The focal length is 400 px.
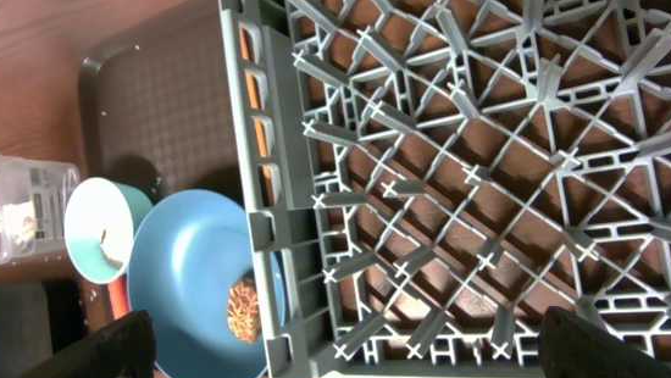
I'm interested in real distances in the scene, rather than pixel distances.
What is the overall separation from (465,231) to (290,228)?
145 mm

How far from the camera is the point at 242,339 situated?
1.308ft

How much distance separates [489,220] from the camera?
31.4cm

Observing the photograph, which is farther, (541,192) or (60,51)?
(60,51)

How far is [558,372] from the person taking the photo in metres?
0.087

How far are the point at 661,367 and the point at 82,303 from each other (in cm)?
63.8

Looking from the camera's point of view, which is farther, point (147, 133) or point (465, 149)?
point (147, 133)

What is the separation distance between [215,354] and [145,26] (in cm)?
39.3

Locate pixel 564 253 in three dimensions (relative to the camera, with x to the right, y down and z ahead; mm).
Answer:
(169, 47, 284)

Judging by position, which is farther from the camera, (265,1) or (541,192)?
(265,1)

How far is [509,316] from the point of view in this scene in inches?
11.26

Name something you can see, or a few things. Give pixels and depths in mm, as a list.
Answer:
- rack (452, 162): 324 mm

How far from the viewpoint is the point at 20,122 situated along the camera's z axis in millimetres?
611

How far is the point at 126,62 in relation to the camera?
1.649ft

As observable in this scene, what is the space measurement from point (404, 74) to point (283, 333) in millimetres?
231

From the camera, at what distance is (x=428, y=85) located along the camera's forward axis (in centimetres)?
32.0

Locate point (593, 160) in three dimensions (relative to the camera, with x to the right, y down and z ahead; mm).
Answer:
(184, -21, 275)

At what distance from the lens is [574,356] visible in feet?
0.265
